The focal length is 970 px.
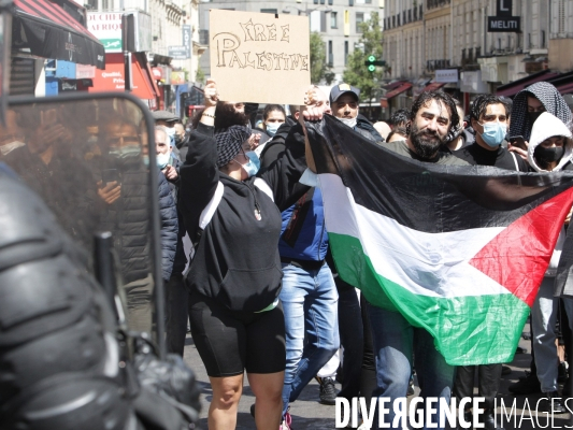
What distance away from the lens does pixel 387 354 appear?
4497 millimetres

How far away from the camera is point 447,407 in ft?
15.0

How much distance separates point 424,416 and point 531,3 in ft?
105

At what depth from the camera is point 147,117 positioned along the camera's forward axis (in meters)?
2.59

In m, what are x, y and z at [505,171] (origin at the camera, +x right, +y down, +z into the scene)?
(1.00, -0.20, 4.40)

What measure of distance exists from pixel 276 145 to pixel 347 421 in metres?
1.74

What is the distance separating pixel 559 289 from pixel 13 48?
7017mm

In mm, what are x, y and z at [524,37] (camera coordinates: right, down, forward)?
(8720, -6530, 35385)

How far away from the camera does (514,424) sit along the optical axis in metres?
5.94

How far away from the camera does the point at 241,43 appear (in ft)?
17.7

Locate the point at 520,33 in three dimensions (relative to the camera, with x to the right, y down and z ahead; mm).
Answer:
(8738, -6754, 35947)

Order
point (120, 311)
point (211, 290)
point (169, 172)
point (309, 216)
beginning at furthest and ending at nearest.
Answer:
point (169, 172) > point (309, 216) > point (211, 290) > point (120, 311)

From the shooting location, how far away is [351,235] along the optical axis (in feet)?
15.6

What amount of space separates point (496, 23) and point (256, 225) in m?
32.4

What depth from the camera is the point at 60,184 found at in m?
2.63

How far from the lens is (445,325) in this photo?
4.43 metres

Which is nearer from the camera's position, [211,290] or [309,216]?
[211,290]

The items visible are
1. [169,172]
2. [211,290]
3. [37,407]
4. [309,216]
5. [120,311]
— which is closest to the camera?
[37,407]

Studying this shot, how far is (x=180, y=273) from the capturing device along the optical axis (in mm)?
6293

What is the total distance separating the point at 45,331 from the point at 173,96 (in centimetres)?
5330

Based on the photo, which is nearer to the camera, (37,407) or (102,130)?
(37,407)

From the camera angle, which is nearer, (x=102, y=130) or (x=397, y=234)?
(x=102, y=130)

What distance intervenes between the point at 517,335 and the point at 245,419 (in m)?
2.15
